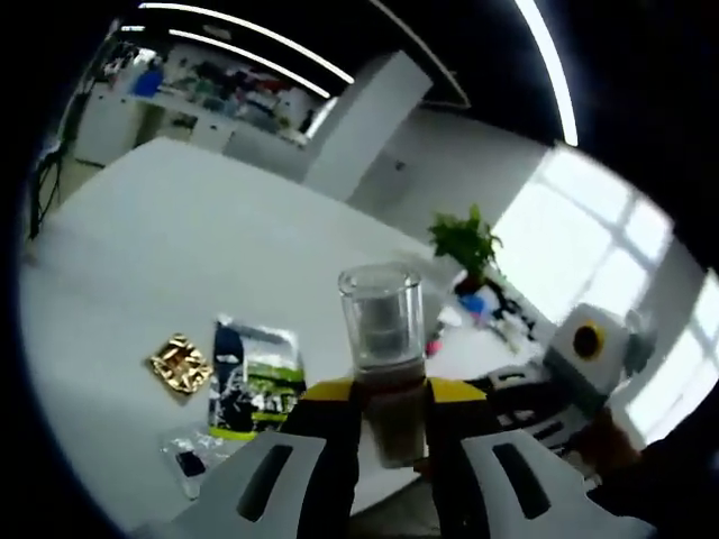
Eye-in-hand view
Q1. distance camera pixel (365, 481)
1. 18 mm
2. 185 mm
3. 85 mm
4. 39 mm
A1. 2

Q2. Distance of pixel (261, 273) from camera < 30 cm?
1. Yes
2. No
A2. 2

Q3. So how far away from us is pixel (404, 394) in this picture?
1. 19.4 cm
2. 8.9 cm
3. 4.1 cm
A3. 2

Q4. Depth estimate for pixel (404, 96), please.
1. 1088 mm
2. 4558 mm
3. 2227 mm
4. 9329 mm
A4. 3

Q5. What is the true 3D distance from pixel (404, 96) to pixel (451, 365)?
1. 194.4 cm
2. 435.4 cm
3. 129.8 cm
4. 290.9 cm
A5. 4

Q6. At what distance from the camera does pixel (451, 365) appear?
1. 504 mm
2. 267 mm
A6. 1

